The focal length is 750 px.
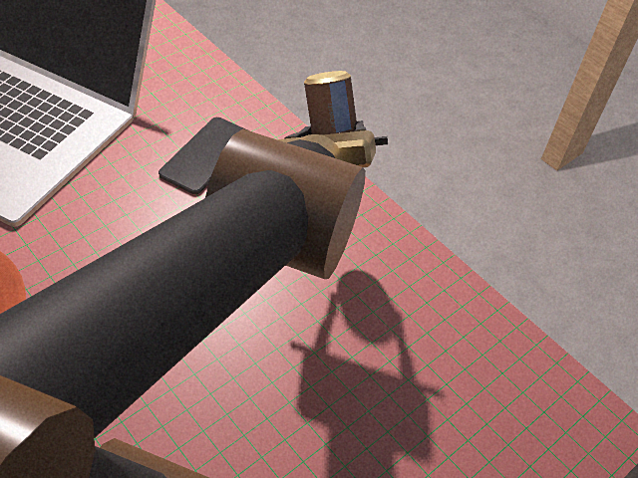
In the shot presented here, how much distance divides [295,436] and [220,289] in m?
0.39

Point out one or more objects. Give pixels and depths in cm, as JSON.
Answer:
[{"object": "phone", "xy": [198, 156], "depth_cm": 103.2}]

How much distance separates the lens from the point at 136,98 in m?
1.06

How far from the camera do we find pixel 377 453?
2.585ft

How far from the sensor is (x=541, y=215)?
7.372 ft

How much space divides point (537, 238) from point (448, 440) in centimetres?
149.1

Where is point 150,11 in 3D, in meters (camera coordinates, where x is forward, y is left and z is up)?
(1.003, 0.227, 0.306)

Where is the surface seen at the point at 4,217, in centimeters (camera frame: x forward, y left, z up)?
(93.7, 39.4, 2.7)

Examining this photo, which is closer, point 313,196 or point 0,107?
point 313,196

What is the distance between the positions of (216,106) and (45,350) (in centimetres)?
81.8

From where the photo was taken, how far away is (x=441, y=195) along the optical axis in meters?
2.27

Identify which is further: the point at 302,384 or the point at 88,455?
the point at 302,384

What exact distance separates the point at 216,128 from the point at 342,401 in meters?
0.45

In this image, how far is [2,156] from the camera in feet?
3.29

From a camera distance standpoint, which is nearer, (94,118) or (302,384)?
(302,384)

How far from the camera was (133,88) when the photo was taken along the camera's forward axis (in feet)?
3.46

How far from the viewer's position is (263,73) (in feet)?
8.45

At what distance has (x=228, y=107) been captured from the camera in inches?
43.77
